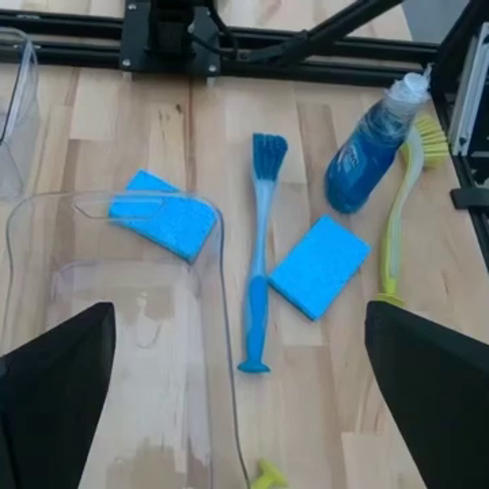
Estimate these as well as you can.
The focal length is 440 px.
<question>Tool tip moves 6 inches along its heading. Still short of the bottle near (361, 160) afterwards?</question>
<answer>yep</answer>
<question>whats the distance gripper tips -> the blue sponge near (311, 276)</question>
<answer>~13.7 inches</answer>
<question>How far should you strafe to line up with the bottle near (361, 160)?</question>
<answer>right by 5.7 inches</answer>
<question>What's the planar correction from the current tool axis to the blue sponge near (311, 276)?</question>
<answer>right by 3.8 inches, then down by 4.8 inches</answer>
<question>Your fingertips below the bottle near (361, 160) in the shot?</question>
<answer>yep</answer>
